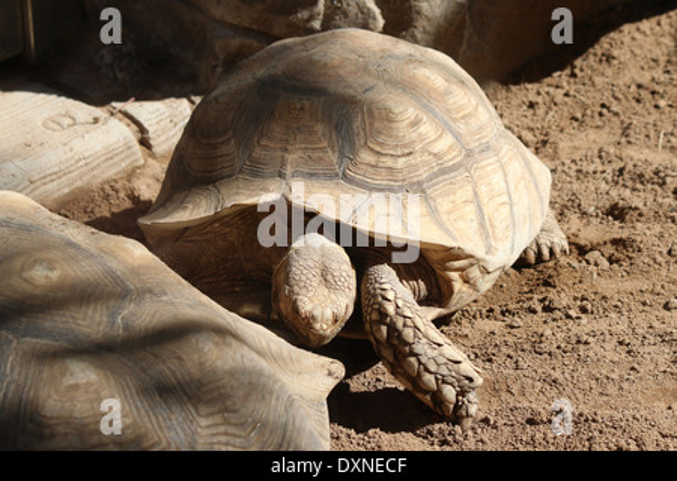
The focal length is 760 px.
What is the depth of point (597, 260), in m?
3.429
